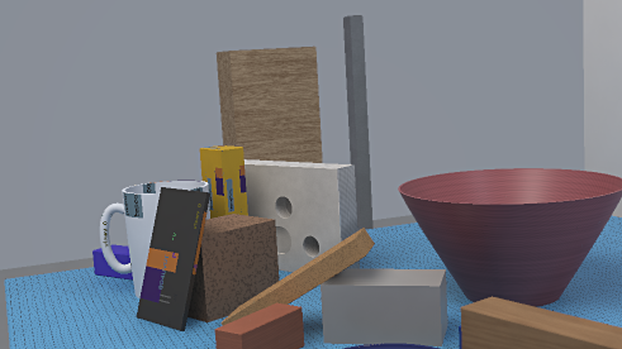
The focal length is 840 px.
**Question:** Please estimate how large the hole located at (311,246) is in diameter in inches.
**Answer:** 1

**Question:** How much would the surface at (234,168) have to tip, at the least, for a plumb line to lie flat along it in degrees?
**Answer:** 0

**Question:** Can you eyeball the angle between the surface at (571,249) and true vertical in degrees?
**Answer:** 30

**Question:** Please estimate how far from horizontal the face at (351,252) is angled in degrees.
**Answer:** 89

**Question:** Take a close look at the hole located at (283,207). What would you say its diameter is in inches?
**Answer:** 1

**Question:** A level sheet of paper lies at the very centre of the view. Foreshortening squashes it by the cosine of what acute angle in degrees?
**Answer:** 82

